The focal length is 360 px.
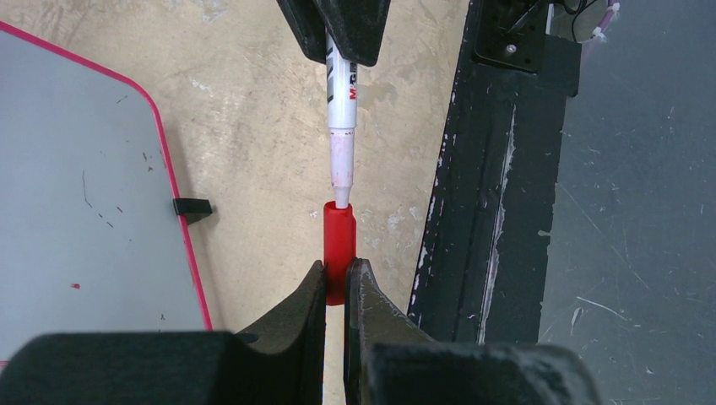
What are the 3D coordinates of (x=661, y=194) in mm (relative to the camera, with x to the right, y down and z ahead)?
(284, -11, 342)

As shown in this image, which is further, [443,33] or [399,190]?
[443,33]

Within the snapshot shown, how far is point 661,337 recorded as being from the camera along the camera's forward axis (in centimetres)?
31.0

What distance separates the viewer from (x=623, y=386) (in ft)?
0.977

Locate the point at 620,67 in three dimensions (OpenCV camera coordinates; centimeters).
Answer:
(26.5, -14.3, 37.1)

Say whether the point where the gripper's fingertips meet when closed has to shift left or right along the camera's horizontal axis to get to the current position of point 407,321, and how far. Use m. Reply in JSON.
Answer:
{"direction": "right", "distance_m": 0.018}

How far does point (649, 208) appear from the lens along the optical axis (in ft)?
1.108

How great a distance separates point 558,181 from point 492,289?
0.121m

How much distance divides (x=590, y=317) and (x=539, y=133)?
0.561 feet

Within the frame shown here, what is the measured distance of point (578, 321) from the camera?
30.7 cm

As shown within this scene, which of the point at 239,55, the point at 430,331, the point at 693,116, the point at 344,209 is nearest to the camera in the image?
the point at 344,209

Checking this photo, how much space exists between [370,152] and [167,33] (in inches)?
8.84

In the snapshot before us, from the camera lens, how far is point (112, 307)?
20.5cm

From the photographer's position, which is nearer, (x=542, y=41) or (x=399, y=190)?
(x=399, y=190)

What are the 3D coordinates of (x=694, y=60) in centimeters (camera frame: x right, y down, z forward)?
(35.1, -15.4, 38.2)

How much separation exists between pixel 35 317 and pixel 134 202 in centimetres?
9.3

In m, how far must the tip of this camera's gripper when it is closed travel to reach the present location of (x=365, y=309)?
0.056

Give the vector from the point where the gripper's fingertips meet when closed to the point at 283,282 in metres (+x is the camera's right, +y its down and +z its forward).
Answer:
(-0.058, 0.039, 0.151)

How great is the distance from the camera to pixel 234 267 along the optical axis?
29.8 centimetres

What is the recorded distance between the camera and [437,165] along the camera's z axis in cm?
33.4

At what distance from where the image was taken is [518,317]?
303 mm

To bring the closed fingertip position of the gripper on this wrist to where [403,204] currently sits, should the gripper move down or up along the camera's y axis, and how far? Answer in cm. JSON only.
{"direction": "up", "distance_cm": 2.5}

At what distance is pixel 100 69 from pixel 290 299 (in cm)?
26.5

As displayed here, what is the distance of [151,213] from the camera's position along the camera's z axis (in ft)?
0.836

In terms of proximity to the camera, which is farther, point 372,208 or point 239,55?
point 239,55

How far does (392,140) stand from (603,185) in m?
0.204

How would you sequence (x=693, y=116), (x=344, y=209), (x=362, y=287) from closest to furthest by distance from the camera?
(x=362, y=287)
(x=344, y=209)
(x=693, y=116)
